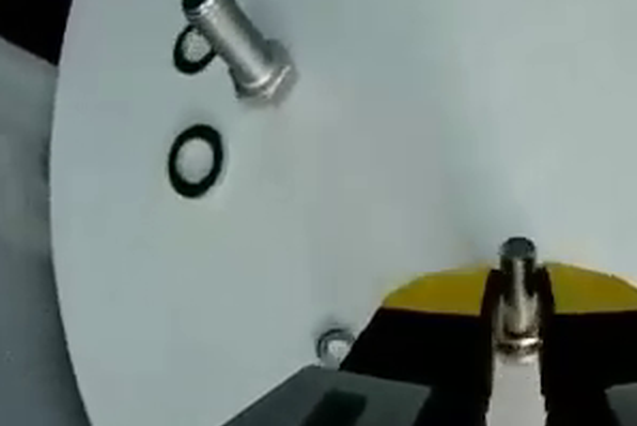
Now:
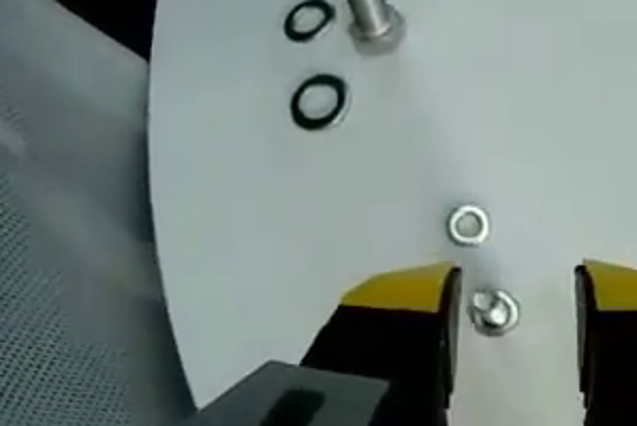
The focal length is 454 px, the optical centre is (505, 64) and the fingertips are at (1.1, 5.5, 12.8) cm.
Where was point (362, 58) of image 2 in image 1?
[243, 110]
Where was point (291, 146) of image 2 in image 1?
[167, 209]
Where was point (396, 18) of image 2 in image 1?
[281, 62]
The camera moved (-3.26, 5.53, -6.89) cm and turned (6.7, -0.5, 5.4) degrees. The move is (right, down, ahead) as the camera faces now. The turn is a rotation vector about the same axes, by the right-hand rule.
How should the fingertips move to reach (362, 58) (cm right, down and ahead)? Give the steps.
In image 1: (243, 110)
Lens distortion: large, but it mostly cancels out here
Without the rotation = (243, 110) rotated by (-6.7, 0.5, -5.4) degrees = (251, 189)
Parallax in y = 189 - 58 = 131 px
Pixels from centre = 189 - 64 = 125 px
Depth = (focal length · move down - pixels from centre · move ahead) / parallax = (454 · 5.53 - 125 · (-6.89)) / 131 = (2510.62 - (-861.25)) / 131 = 3371.87 / 131 = 25.7 cm
Right of the camera ≈ -8.4 cm
Down from the camera ≈ -0.3 cm
Offset = (right, down, depth) - fingertips = (-8.4, -0.3, 25.7) - (1.1, 5.5, 12.8) = (-9.5, -5.8, 12.9) cm
Would closing now pinch that exact spot? no
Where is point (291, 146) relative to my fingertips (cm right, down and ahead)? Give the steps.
In image 1: (167, 209)
Lens distortion: too large to triangulate
Depth ≈ 21.7 cm
Right of the camera ≈ -11.2 cm
Down from the camera ≈ 4.3 cm
Offset = (right, down, depth) - fingertips = (-11.2, 4.3, 21.7) - (1.1, 5.5, 12.8) = (-12.3, -1.2, 8.9) cm
Would closing now pinch that exact spot? no
